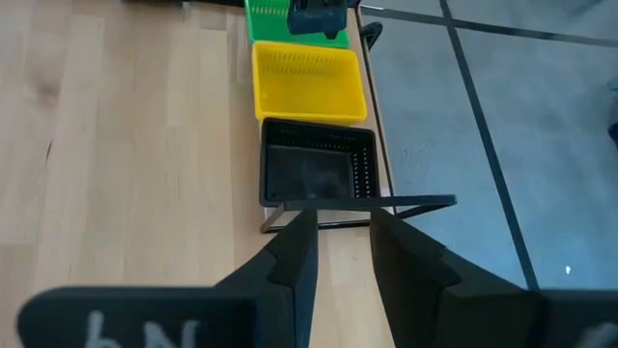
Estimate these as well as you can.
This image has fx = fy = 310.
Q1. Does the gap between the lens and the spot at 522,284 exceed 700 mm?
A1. Yes.

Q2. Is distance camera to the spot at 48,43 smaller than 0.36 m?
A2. No.

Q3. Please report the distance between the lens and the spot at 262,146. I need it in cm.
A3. Roughly 39.3 cm.

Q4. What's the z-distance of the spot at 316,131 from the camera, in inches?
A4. Maybe 17.1 in.

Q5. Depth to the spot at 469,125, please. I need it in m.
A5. Around 1.824 m.

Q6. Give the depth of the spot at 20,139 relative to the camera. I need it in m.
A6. Approximately 0.418 m.

